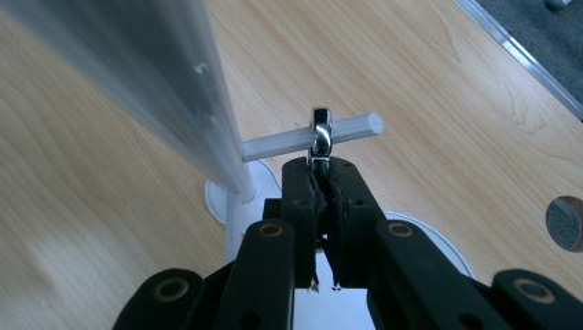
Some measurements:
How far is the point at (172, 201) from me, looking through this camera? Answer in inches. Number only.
9.5

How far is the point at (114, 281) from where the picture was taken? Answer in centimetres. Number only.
22.8

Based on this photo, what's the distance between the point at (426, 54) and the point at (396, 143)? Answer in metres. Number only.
0.095

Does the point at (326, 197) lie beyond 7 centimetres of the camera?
Yes

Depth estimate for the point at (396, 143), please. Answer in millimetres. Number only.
264

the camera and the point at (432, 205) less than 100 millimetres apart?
No

